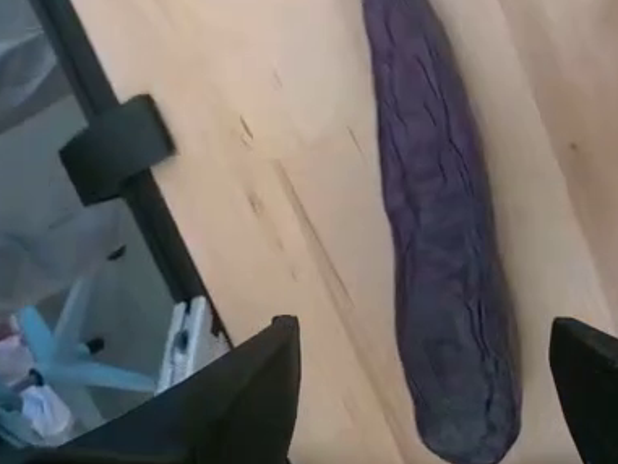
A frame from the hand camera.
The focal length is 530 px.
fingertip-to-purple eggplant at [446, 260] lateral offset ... Right by 8 mm
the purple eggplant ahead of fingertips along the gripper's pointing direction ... 49 mm
